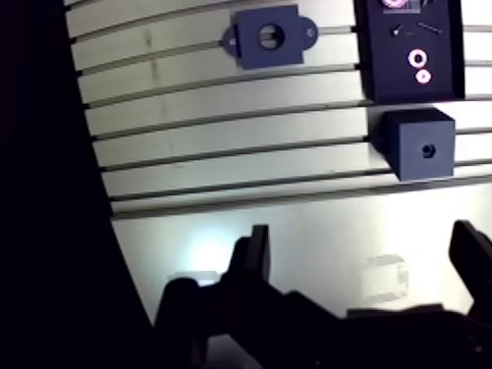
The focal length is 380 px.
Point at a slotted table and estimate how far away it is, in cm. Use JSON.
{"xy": [226, 118], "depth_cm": 49.9}
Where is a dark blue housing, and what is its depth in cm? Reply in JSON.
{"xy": [267, 36], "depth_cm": 45.1}
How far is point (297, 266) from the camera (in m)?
0.579
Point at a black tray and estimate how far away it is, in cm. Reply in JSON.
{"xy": [447, 60], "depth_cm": 45.6}
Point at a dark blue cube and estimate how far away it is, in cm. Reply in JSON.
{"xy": [418, 143], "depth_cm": 43.9}
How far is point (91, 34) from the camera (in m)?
0.444
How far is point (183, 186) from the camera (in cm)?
53.3
